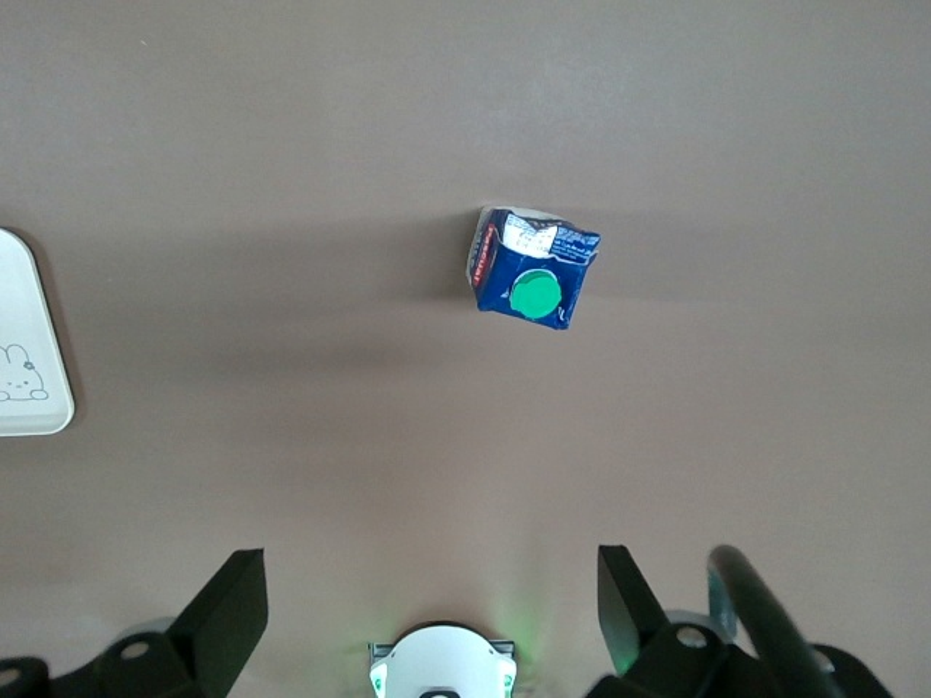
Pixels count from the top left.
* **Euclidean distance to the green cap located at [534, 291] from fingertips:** 23.6 cm
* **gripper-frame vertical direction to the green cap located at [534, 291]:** up
